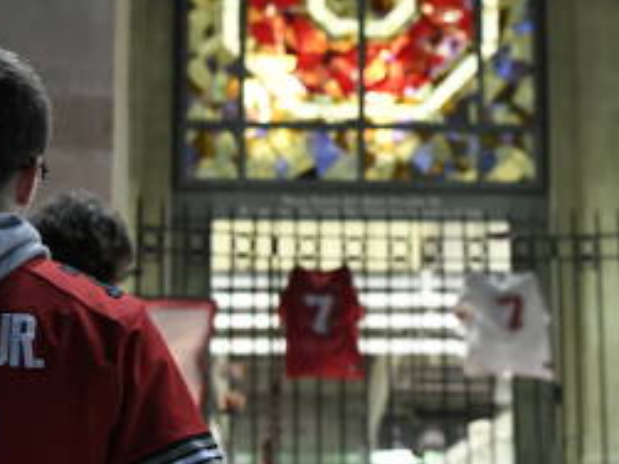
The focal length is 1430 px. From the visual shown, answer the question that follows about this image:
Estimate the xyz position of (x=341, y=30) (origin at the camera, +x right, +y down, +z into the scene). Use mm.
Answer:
(269, -1682, 11949)

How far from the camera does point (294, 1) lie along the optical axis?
12.0 meters

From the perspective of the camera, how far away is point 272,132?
1183cm

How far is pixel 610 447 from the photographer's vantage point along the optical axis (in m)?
11.1

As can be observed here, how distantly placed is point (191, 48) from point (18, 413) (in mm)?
10581

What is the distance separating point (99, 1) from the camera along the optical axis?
8.65m

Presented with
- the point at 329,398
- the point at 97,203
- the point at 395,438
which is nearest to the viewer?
the point at 97,203

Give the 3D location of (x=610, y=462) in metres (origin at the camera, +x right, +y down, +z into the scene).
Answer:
(2.32, 1.77, 10.99)

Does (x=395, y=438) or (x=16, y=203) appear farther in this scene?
(x=395, y=438)

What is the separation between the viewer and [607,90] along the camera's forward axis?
1160 cm

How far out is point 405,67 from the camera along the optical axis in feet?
39.1

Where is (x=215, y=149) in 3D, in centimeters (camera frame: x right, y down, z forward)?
(-77, -68, 1180)

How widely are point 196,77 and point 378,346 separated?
2.71 metres

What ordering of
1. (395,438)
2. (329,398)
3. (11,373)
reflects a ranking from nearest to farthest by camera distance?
(11,373) < (395,438) < (329,398)

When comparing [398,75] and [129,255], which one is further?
[398,75]

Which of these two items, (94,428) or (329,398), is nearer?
(94,428)

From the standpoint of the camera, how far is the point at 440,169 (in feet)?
38.6

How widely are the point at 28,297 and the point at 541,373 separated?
25.3 ft

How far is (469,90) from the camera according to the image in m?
12.0

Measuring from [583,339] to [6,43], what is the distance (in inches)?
203

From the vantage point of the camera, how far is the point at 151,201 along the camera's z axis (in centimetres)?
1147

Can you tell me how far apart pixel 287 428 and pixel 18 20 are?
5.74 meters

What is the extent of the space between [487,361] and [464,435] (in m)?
2.96
